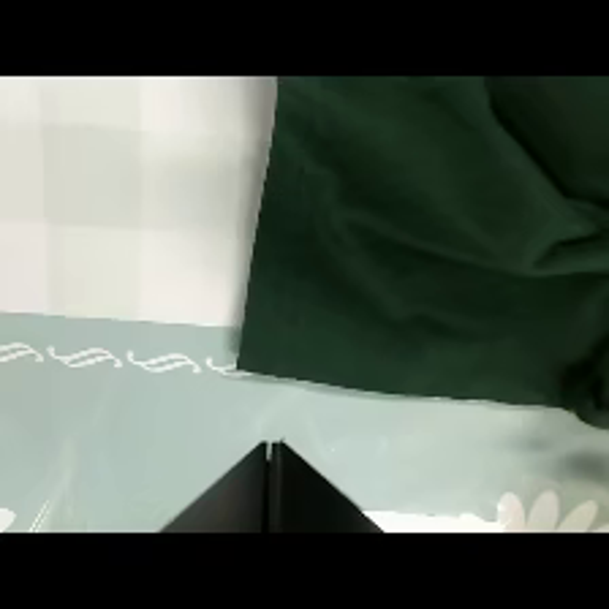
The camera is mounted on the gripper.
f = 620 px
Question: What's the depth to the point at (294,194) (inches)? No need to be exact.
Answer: about 11 in

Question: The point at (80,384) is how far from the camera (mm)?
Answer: about 306 mm

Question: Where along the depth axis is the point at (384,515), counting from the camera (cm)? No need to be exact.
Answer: about 34 cm

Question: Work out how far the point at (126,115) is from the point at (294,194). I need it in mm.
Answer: about 79 mm

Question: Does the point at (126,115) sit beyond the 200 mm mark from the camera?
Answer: yes

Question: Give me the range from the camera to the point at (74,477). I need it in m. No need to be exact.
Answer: about 0.33 m

